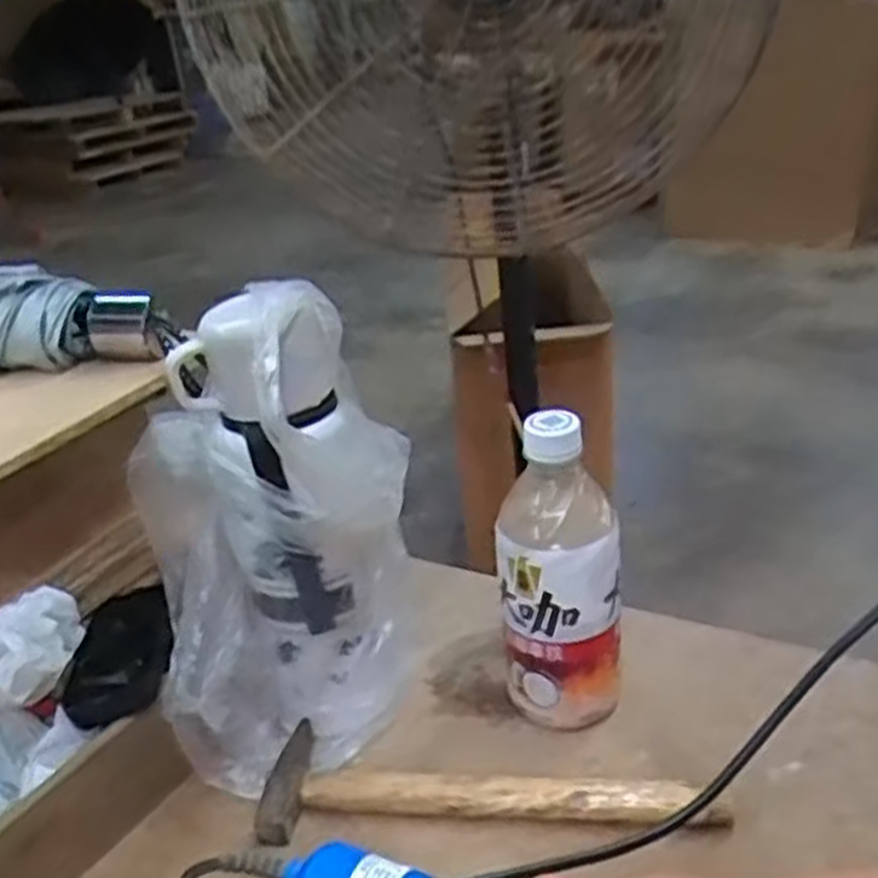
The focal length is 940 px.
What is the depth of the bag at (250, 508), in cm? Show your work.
Opposite edges: (249, 282), (324, 770)
Actual size parallel to the image plane ≈ 27.7 cm
Size in pixels = √((324 − 249)² + (770 − 282)²) = 494 px
Distance from the camera = focal length × actual size ÷ size in pixels = 940 × 27.7 ÷ 494 = 52.7 cm
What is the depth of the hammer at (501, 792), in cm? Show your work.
Opposite edges: (253, 816), (697, 789)
Actual size parallel to the image plane ≈ 24.1 cm
Size in pixels = √((697 − 253)² + (816 − 789)²) = 445 px
Distance from the camera = focal length × actual size ÷ size in pixels = 940 × 24.1 ÷ 445 = 50.9 cm
